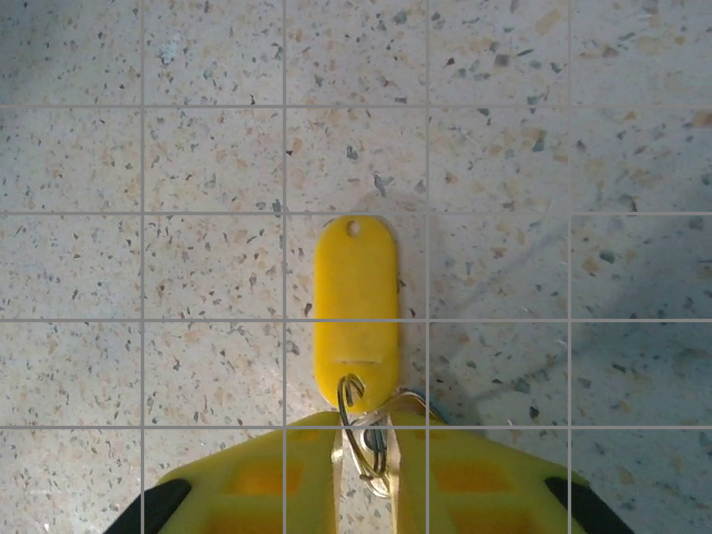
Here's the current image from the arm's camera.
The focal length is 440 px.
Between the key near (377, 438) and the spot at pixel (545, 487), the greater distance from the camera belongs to the key near (377, 438).
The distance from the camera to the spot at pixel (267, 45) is 13 centimeters.
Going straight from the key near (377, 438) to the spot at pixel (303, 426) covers 3 centimeters.
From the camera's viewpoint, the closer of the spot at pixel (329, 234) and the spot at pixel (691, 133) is the spot at pixel (691, 133).
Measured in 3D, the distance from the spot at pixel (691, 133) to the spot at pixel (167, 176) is 14 centimeters.
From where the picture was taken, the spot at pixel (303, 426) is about 8 centimeters away.
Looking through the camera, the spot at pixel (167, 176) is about 14 centimeters away.
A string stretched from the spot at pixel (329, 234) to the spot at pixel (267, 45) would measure 6 centimeters.
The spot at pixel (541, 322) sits 9 centimeters from the camera.
